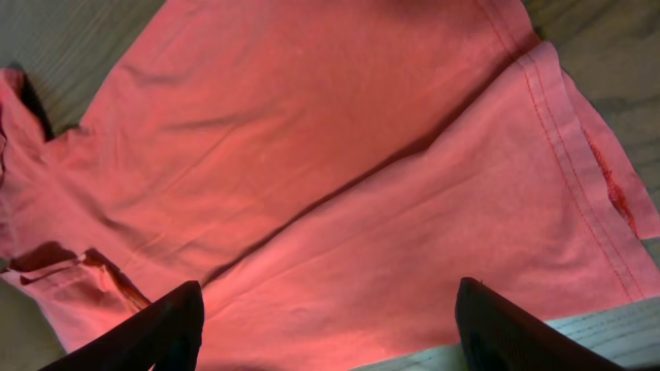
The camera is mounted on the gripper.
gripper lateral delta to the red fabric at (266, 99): Left by 2 inches.
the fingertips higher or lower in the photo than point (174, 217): Lower.
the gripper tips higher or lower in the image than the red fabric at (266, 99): Lower.
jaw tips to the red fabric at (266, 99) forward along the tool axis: 8 inches.
